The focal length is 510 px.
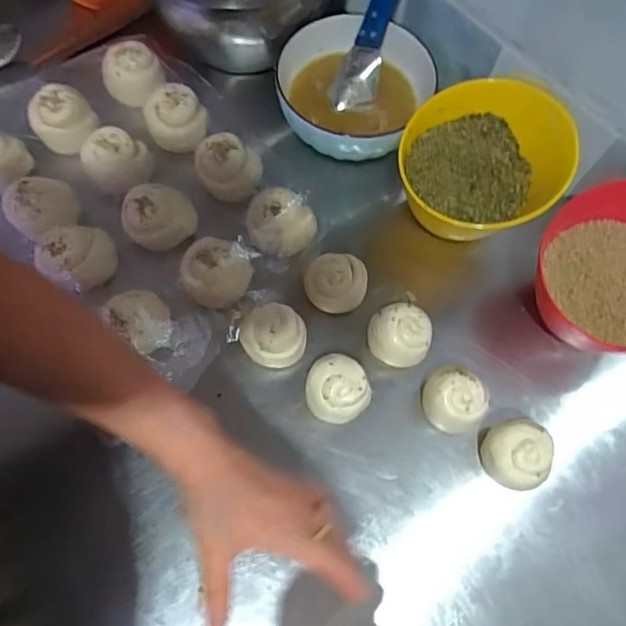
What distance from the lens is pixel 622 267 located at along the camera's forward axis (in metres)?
0.512

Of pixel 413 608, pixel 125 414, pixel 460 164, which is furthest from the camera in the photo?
pixel 460 164

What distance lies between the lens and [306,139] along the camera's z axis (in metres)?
0.582

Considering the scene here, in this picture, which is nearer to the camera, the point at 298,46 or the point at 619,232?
the point at 619,232

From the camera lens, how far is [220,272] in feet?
1.684

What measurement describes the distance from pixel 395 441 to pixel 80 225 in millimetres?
402

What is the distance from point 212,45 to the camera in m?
0.607

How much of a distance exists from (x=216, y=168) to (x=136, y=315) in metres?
0.185

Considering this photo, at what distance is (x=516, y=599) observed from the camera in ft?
1.504

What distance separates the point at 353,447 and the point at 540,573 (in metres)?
0.204

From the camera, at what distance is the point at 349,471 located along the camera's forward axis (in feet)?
1.624

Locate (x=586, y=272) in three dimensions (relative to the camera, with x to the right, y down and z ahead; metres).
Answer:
(0.270, -0.039, 0.514)

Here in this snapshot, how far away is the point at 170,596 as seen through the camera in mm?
442

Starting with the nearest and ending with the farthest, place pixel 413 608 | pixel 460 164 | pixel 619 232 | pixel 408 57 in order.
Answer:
pixel 413 608, pixel 619 232, pixel 460 164, pixel 408 57

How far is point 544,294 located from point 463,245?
0.350 feet

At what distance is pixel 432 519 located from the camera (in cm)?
48.2

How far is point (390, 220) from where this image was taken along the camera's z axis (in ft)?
2.050

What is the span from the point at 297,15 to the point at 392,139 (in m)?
0.192

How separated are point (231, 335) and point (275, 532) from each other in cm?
23.0

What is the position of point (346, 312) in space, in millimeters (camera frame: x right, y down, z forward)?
(36, 0, 547)

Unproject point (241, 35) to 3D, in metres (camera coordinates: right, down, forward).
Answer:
(-0.081, -0.310, 0.577)

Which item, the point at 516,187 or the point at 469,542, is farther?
the point at 516,187
